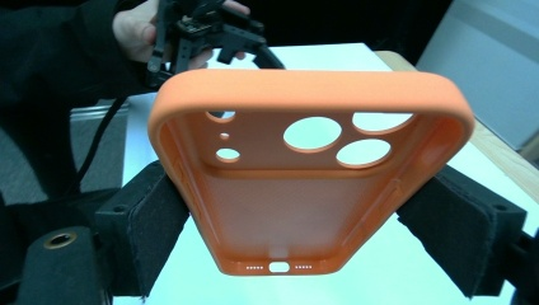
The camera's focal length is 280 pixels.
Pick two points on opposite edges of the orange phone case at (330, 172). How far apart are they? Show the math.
Real size ≈ 7.0 cm
Edges: (168, 172), (435, 172)
Apparent size = 435 − 168 = 267 px
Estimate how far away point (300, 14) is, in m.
1.196
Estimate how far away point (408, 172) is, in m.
0.080
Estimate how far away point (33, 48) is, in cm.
29.4
